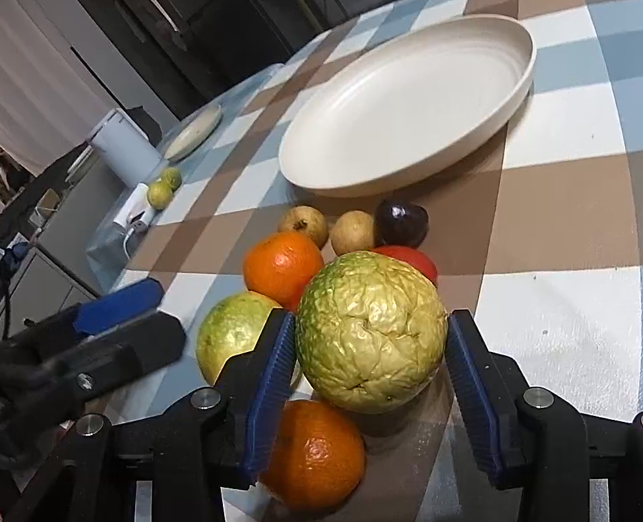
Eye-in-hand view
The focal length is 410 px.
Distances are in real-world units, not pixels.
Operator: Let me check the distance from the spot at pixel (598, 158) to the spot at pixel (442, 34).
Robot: 8.1 inches.
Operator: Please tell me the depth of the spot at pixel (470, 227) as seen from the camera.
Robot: 7.3 inches.
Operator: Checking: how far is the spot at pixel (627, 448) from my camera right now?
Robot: 2.3 inches.
